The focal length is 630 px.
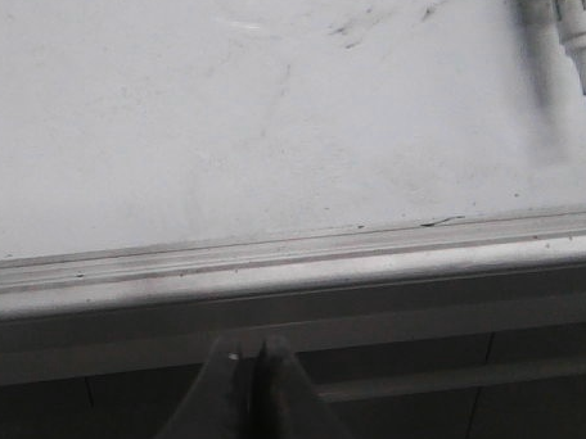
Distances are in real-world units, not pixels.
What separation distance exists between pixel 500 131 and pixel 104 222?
13.8 centimetres

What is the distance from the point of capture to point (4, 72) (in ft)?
0.647

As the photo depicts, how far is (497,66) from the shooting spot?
0.225 m

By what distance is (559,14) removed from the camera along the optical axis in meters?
0.224

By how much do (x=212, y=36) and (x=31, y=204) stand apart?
80mm

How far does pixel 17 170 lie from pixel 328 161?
10.1cm

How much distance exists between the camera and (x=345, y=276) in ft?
0.647

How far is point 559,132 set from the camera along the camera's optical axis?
229mm

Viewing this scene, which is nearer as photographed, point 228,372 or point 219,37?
point 228,372

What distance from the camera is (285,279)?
0.638 ft

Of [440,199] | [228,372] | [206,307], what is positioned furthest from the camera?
[440,199]

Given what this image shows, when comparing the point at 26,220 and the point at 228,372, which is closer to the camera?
the point at 228,372

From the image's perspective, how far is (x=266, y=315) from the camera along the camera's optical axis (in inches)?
7.71

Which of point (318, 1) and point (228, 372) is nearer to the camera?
point (228, 372)

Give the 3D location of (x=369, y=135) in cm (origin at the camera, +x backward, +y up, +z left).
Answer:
(-21.5, 2.8, -2.6)

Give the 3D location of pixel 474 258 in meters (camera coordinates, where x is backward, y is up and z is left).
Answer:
(-0.205, -0.012, -0.057)

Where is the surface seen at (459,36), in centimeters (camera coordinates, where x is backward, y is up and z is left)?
(-22.3, 6.3, -5.7)

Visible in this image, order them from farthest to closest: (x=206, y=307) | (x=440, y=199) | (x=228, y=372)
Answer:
1. (x=440, y=199)
2. (x=206, y=307)
3. (x=228, y=372)

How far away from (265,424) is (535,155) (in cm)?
16.6

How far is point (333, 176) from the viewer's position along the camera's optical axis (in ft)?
0.696

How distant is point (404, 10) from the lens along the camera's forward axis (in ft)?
0.724

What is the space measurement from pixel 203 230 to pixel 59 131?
2.21 inches
